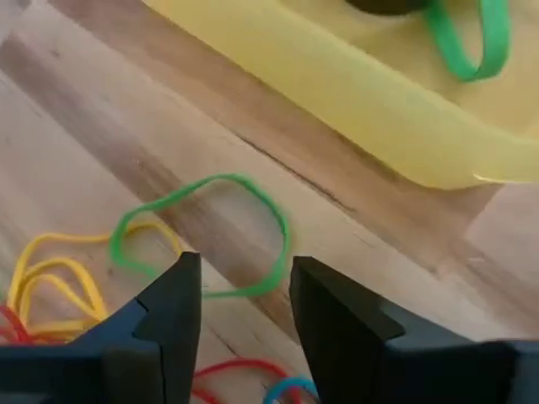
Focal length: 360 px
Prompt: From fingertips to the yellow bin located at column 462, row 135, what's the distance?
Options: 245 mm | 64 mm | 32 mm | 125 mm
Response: 64 mm

